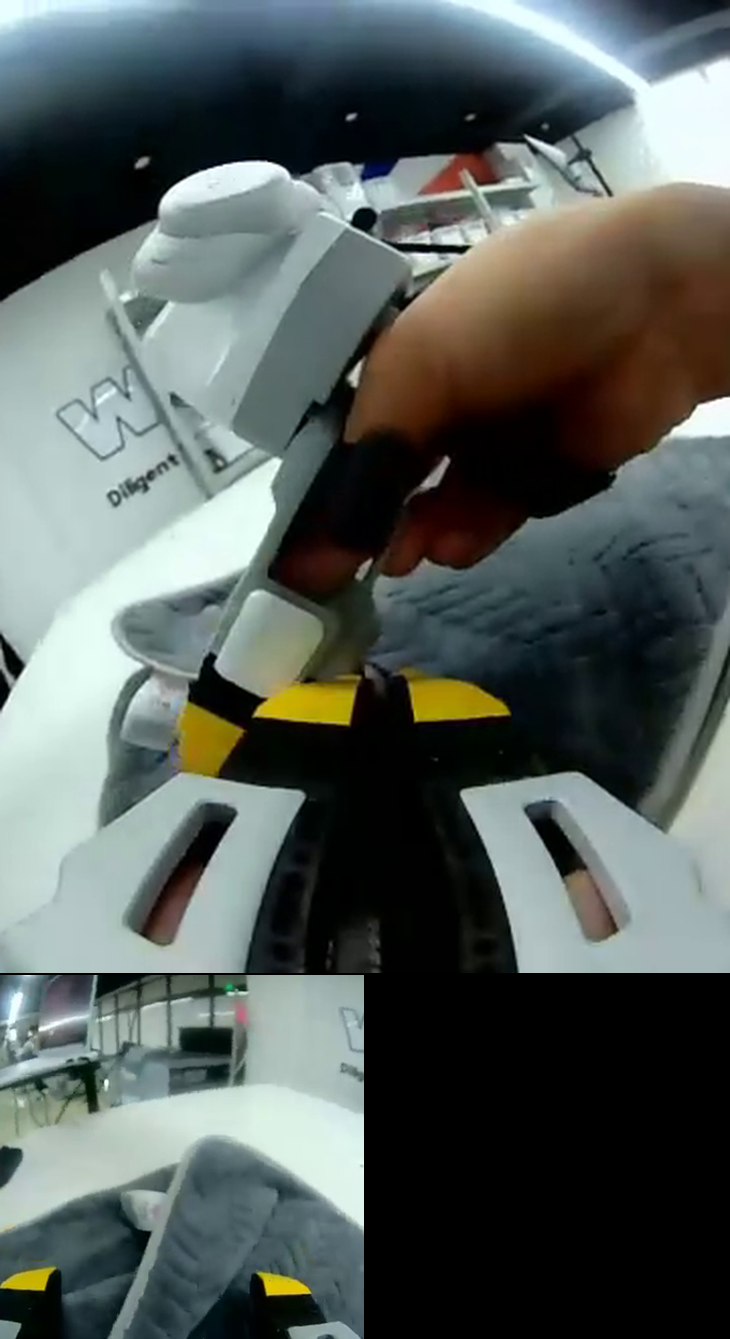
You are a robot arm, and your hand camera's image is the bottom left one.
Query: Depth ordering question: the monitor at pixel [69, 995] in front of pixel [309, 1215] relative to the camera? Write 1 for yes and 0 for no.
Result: 0
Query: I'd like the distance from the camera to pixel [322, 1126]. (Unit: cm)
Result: 46.9
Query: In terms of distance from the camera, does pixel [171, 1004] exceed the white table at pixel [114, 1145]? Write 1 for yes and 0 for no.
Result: 1
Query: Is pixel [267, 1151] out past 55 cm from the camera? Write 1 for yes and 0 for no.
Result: 0
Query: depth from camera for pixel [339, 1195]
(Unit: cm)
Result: 23.6
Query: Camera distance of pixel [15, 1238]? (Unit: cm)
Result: 15.1
